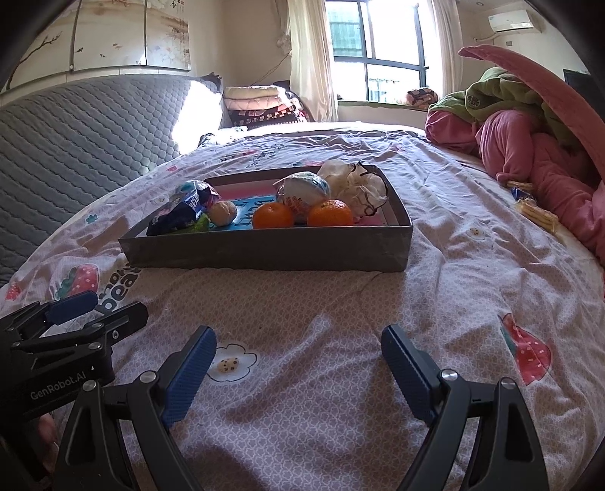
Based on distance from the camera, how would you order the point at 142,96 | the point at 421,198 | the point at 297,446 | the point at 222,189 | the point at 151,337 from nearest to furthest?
the point at 297,446 < the point at 151,337 < the point at 421,198 < the point at 222,189 < the point at 142,96

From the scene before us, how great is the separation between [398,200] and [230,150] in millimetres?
712

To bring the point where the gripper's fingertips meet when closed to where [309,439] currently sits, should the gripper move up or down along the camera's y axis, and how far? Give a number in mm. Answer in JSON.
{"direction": "down", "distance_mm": 45}

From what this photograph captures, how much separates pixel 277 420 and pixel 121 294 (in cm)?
18.8

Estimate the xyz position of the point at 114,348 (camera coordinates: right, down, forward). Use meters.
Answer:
(-0.147, 0.067, 0.131)

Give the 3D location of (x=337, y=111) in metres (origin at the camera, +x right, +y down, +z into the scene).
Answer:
(0.425, -1.760, 2.221)

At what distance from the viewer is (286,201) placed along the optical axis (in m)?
0.217

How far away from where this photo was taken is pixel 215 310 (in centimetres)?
15.9

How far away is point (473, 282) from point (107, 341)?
0.849 feet

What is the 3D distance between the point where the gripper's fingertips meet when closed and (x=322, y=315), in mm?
17

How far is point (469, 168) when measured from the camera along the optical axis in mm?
478

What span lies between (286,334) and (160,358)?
9.0 centimetres

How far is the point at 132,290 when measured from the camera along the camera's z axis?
18.1 centimetres

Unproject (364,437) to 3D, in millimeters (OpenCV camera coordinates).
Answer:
(30, 80, 83)

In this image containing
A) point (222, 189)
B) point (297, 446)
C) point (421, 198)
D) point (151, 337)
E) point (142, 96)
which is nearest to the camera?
point (297, 446)

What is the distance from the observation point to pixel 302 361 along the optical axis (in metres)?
0.121

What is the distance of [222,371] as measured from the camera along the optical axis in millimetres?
124

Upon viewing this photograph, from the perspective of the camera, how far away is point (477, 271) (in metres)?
0.161

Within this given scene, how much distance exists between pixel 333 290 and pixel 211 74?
2187 mm

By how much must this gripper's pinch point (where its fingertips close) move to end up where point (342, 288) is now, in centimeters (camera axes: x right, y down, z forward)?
(2.8, -2.0, 3.3)

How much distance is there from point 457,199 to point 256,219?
31.1cm

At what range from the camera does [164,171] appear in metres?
0.609

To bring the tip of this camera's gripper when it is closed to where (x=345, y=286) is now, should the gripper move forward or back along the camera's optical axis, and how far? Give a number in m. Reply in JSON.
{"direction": "forward", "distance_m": 0.034}

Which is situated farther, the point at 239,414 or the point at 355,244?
the point at 355,244

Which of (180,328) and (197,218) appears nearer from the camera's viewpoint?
(180,328)

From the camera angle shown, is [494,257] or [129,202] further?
[129,202]

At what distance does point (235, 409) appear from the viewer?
95 millimetres
